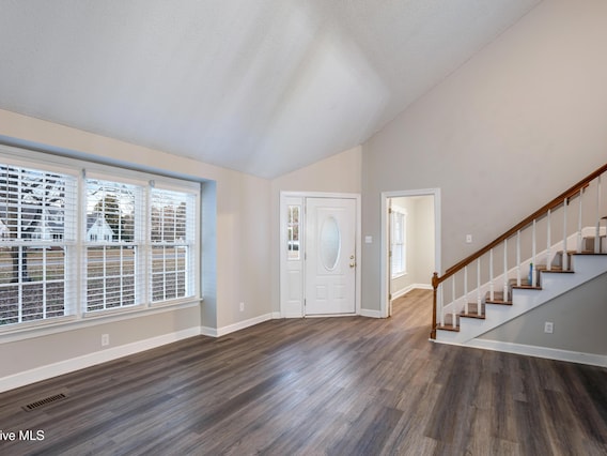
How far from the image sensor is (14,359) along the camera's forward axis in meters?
2.98

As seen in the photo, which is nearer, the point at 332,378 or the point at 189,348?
the point at 332,378

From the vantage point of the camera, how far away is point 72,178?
3407 millimetres

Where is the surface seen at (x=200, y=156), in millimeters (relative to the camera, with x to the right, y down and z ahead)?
(-1350, -927, 4420)

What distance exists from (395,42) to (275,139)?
1.85 meters

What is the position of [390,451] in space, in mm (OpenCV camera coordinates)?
(548, 1410, 2191)

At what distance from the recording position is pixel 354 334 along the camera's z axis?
492cm

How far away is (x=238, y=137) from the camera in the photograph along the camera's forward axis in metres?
4.29

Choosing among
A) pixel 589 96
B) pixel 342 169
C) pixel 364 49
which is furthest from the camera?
pixel 342 169

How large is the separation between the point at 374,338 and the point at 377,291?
136cm

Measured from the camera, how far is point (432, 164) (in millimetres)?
5532

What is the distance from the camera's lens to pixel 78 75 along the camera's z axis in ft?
8.67

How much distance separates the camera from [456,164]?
5.33m

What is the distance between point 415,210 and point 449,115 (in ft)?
14.7

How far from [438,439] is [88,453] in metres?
2.27

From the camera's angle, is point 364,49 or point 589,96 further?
point 589,96

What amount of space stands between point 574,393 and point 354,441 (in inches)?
87.1

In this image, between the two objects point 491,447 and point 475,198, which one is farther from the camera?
point 475,198

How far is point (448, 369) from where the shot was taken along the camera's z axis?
3653 millimetres

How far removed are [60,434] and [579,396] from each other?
412 cm

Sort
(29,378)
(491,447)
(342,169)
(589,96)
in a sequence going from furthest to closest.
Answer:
1. (342,169)
2. (589,96)
3. (29,378)
4. (491,447)

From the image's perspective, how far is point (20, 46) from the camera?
2.29 m

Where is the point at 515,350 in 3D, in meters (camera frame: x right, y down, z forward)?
(2.56, 1.48, 4.25)
